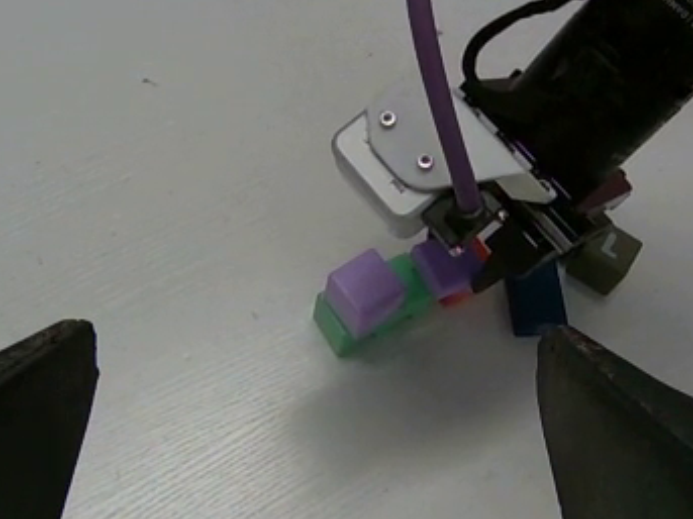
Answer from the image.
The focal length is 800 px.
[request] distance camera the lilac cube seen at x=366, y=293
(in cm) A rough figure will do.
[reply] It's about 40 centimetres away.
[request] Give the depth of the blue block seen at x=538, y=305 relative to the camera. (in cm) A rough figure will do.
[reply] Around 46 centimetres.
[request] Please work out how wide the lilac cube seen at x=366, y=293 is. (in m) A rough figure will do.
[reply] About 0.04 metres, judging by the image.
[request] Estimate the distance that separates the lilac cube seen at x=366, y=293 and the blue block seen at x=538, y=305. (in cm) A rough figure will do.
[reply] Looks like 12 centimetres.
